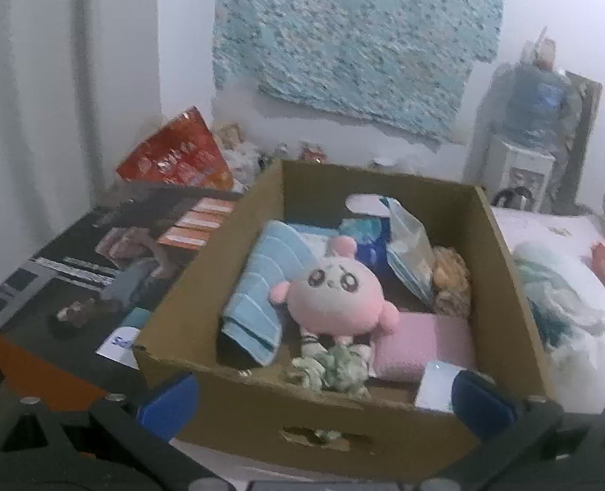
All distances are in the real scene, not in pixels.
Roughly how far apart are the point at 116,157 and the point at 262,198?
120.8 centimetres

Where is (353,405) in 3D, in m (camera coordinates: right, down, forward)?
(0.029, 0.093, 0.214)

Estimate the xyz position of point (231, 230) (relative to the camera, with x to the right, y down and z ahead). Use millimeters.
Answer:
(-69, -15, 381)

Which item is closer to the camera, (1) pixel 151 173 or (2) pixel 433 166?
(1) pixel 151 173

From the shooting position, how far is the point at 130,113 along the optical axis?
133.0 centimetres

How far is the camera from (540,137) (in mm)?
1493

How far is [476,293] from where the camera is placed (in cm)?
39.8

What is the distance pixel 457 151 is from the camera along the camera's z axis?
5.963 feet

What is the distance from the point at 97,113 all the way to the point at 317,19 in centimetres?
101.8

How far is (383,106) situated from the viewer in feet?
5.74

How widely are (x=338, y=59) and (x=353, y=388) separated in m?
1.67

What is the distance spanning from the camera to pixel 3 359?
0.45m

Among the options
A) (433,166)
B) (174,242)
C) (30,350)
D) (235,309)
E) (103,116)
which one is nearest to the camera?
(235,309)

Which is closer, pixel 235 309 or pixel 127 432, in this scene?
pixel 127 432

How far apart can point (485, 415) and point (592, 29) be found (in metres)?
2.11

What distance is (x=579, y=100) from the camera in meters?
1.41

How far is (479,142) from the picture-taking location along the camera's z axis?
176.6 centimetres

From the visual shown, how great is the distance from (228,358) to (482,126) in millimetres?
1800

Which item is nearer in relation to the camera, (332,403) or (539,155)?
(332,403)

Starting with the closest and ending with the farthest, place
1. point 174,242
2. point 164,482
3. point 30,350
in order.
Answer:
point 164,482
point 30,350
point 174,242

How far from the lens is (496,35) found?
4.842 feet

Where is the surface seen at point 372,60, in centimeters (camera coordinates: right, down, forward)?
(30.6, -85.8, 165.1)

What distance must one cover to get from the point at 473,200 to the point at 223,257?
1.082 ft
